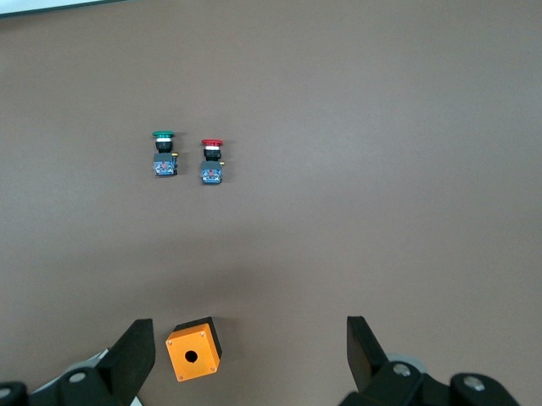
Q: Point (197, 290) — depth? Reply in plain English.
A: Roughly 62.4 centimeters from the viewpoint.
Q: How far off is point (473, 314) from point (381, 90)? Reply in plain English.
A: Best guess: 45.9 centimeters.
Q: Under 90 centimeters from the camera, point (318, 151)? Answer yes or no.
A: yes
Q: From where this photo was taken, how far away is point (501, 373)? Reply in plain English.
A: 62.7 centimeters or so.
